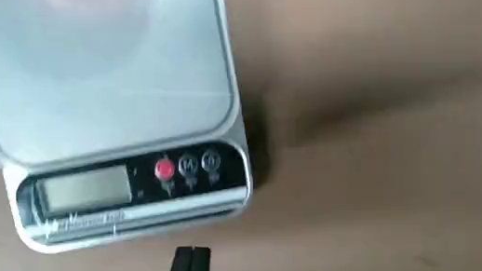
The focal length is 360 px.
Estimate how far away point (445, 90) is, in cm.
25.6
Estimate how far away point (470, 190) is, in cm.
26.7
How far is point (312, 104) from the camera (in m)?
0.25
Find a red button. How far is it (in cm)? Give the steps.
Position in the image: (164, 169)
Endpoints: (164, 157), (164, 181)
Size in the image = 181 − 157 = 24 px
Real size ≈ 1.5 cm
Depth = focal length × real size / size in the image = 360 × 1.5 / 24 = 22.5 cm
